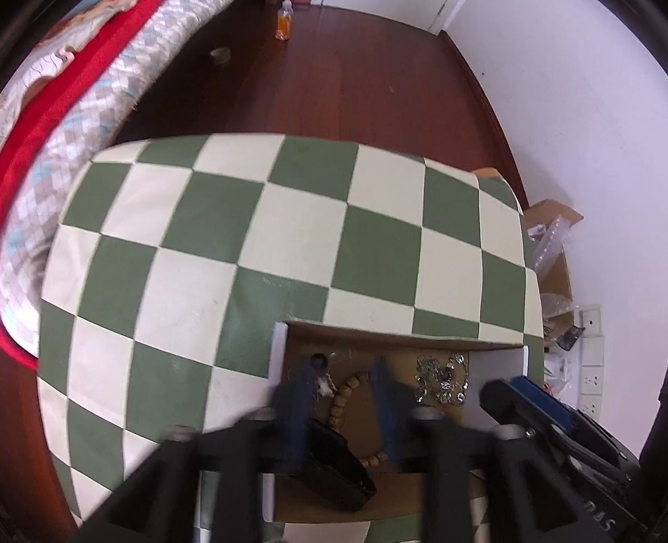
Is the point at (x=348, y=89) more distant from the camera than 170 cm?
no
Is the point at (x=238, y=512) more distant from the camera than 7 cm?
no
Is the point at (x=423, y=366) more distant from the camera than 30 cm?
no
